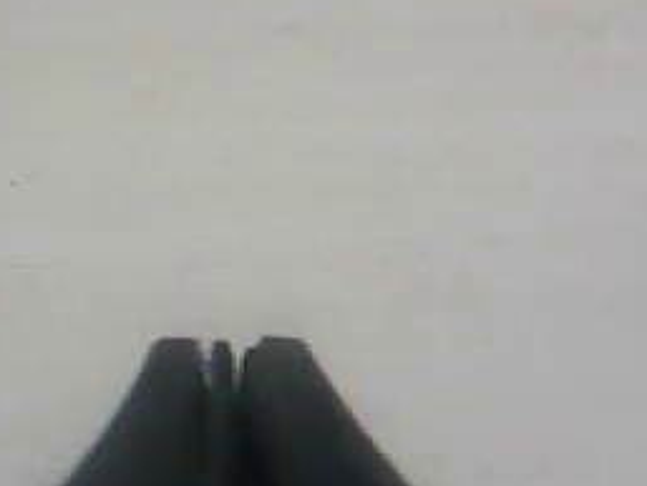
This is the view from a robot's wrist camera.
Say how much deeper the point at column 537, row 81 sits than the point at column 212, row 220. A rough figure will do.
7cm
Estimate the distance between the camera and the point at column 600, row 157. A rough figure will do.
48cm
How much distance separates the camera from the point at column 31, row 185? A rough figure will do.
47cm
How far does the camera sit from the point at column 225, row 122? A rough figure will do.
50cm
